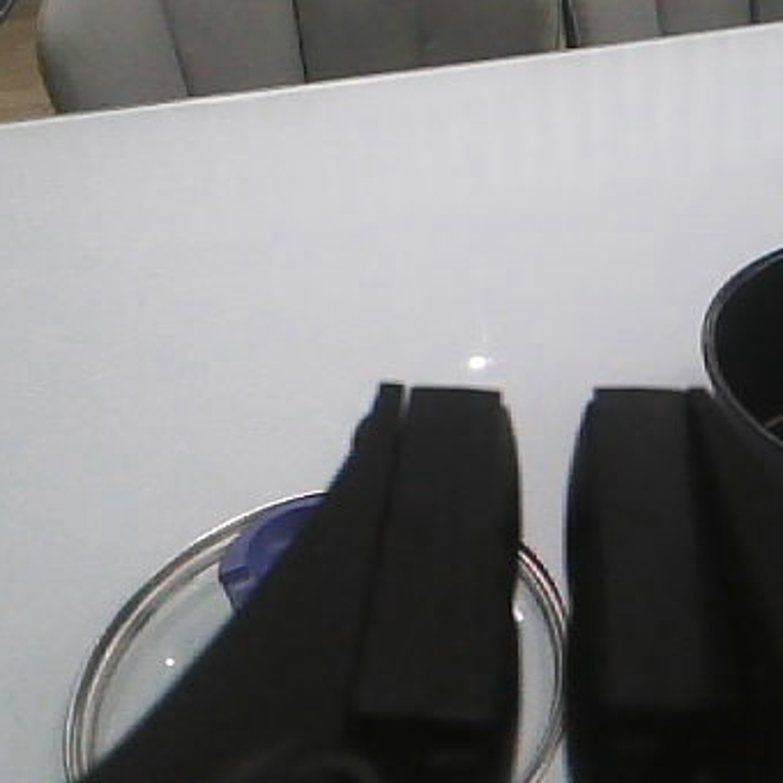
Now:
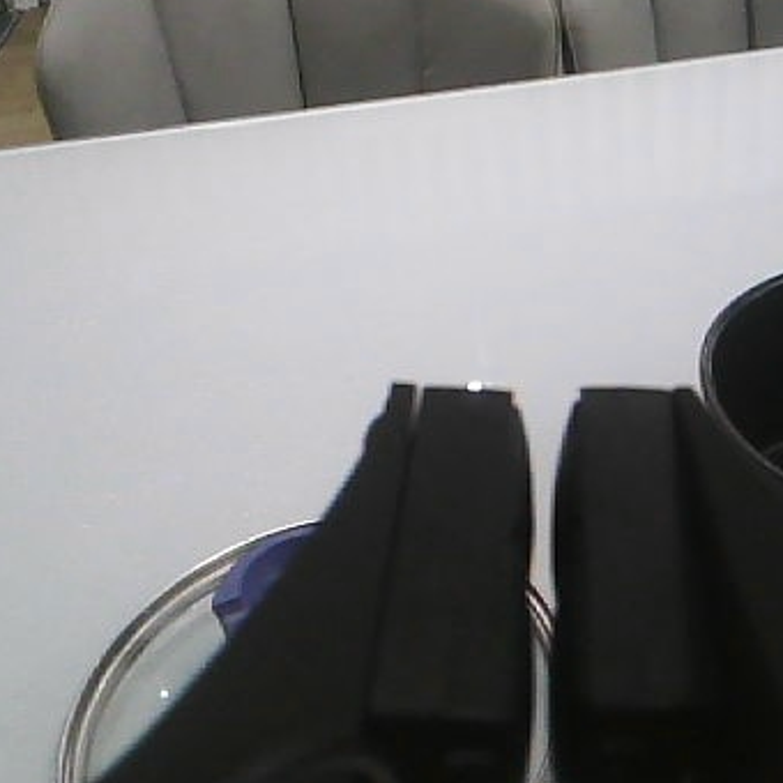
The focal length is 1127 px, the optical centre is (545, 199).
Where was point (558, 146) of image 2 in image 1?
[560, 120]
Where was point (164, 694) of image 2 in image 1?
[170, 662]
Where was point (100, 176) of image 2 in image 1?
[101, 150]
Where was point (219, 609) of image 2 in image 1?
[226, 577]
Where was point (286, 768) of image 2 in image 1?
on the gripper
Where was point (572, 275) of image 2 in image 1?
[574, 249]
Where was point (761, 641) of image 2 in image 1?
on the gripper
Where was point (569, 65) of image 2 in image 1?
[571, 39]
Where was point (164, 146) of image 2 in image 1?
[165, 120]
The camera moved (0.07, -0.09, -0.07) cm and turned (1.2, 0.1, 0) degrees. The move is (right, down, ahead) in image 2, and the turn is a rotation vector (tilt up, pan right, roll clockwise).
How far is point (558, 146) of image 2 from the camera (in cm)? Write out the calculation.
In image 1: (560, 120)
Lens distortion: small
Corrected for the turn = (560, 120) rotated by (-1.2, -0.1, 0) degrees = (558, 144)
Parallax in y = 144 - 146 = -2 px, too small to triangulate
Estimated depth ≈ 82.4 cm
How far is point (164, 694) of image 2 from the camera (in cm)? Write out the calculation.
In image 1: (170, 662)
Lens distortion: small
Corrected for the turn = (170, 662) rotated by (-1.2, -0.1, 0) degrees = (164, 690)
Parallax in y = 690 - 694 = -4 px, too small to triangulate
Estimated depth ≈ 40.4 cm
